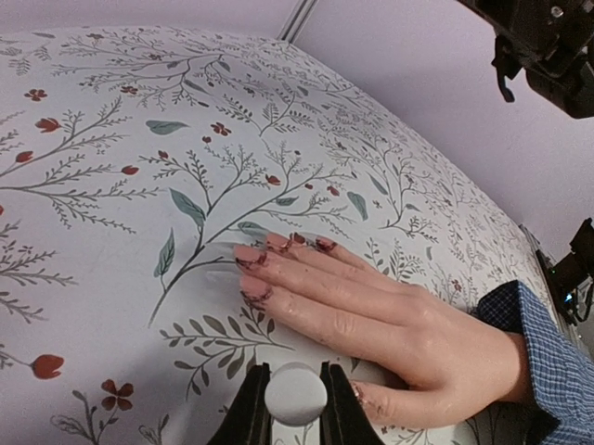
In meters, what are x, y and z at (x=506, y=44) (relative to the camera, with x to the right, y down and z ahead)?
(0.157, -0.128, 0.173)

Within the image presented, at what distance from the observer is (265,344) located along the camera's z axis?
0.418 feet

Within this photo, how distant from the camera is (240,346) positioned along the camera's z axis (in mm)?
121

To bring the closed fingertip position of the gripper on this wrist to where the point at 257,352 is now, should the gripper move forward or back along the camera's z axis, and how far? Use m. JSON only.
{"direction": "forward", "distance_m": 0.029}

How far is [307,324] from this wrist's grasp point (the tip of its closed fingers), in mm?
30

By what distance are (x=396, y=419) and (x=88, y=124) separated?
0.755 ft

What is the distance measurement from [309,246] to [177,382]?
11.2 cm

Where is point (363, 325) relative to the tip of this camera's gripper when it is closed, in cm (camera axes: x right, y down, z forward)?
(2.9, -0.6, 3.3)

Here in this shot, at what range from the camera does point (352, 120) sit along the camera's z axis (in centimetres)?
41.7

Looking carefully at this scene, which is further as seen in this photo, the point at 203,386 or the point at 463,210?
the point at 463,210

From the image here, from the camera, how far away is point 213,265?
0.14 metres

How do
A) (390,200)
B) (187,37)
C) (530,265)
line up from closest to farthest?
1. (390,200)
2. (187,37)
3. (530,265)

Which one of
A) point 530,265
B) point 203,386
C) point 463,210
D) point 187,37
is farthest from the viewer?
point 530,265

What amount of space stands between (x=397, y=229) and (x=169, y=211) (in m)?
0.19

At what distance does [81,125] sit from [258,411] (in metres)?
0.18

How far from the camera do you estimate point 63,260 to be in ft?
0.34

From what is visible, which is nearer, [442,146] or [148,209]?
[148,209]

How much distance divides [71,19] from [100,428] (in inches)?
15.84

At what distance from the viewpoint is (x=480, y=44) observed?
52.8cm

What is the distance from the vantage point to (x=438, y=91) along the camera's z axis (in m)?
0.61

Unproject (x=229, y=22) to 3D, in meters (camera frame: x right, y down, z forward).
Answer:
(-0.120, -0.364, 0.504)

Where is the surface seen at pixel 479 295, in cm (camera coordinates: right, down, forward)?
(17.5, 7.3, 25.8)

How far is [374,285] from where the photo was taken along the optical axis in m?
0.16

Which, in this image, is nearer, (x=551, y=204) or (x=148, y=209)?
(x=148, y=209)

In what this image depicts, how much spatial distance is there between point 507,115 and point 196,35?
2.077 ft

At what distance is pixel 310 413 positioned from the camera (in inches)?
2.64

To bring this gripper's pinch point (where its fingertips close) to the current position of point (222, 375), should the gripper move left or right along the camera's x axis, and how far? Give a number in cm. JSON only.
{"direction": "left", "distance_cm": 2.8}
